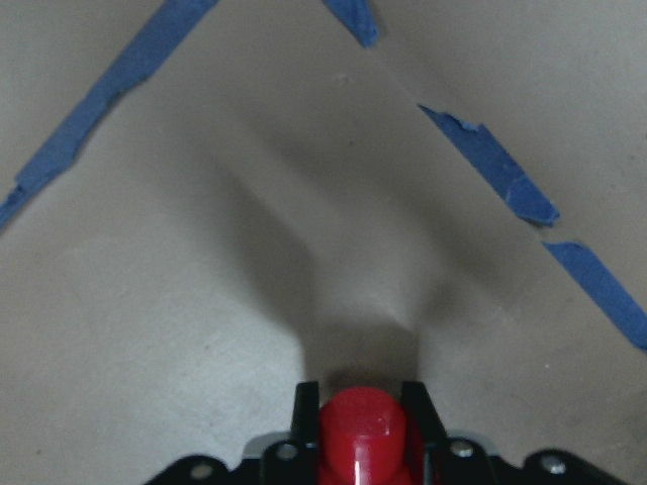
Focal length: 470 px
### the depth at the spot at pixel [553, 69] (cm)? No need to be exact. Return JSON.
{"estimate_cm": 14}

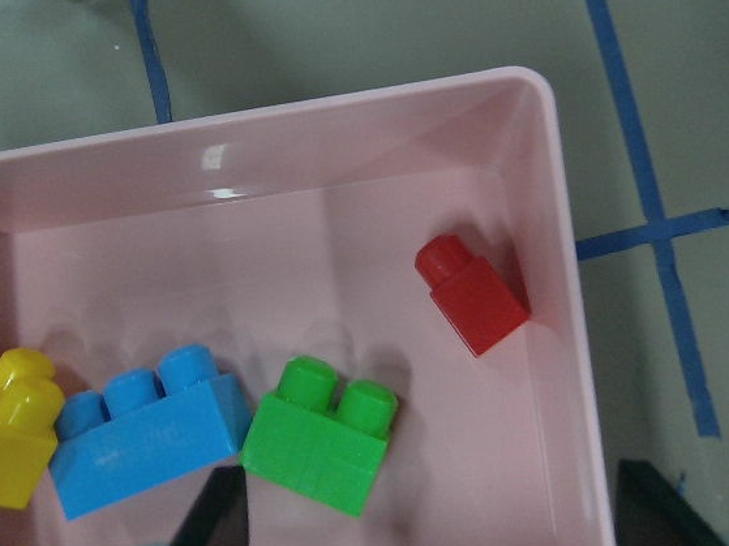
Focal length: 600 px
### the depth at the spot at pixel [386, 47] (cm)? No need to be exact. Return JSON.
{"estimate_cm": 32}

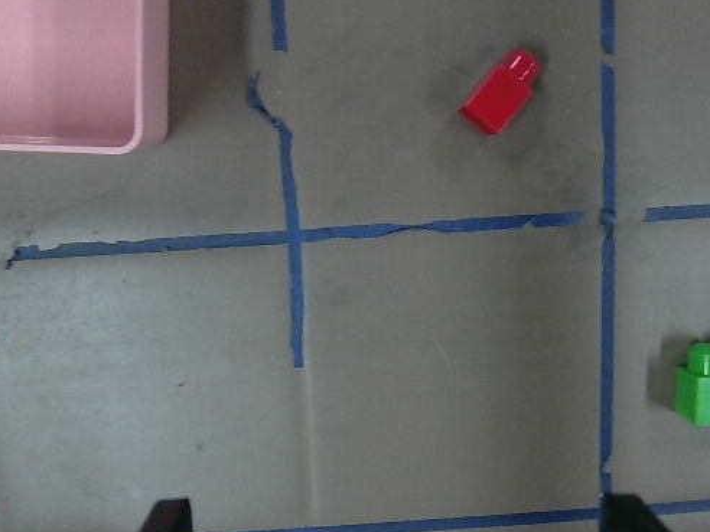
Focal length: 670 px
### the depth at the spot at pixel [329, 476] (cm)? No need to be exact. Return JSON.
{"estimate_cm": 53}

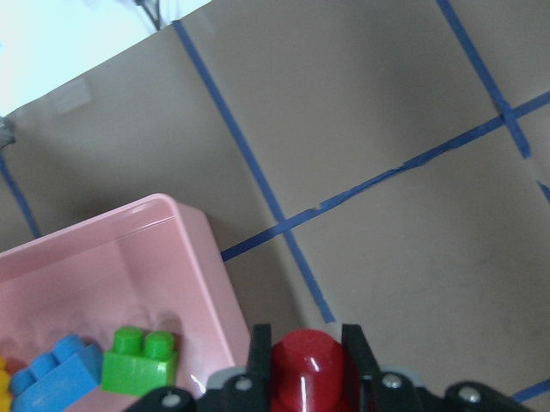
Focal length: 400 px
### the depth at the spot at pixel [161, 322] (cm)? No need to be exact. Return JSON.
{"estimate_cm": 41}

